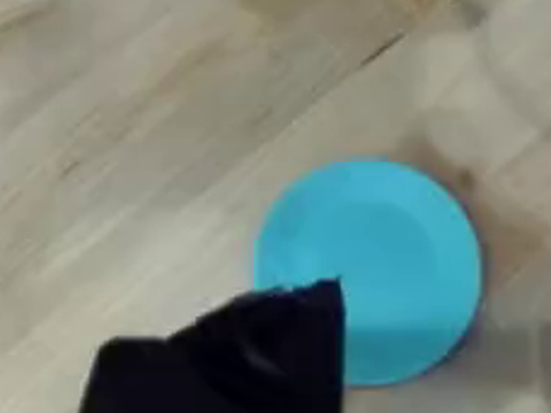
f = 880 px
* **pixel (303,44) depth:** 479mm.
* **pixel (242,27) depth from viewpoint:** 484mm.
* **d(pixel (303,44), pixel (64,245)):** 164mm.
